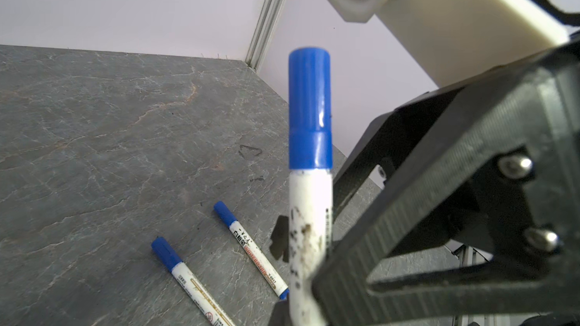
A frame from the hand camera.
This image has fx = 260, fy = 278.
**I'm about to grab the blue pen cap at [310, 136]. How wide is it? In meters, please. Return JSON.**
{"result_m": 0.012}

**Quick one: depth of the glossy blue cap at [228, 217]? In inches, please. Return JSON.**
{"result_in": 12.8}

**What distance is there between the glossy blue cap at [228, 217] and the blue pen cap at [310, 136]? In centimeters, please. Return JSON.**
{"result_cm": 27.6}

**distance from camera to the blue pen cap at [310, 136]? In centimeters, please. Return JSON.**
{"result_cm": 7.6}

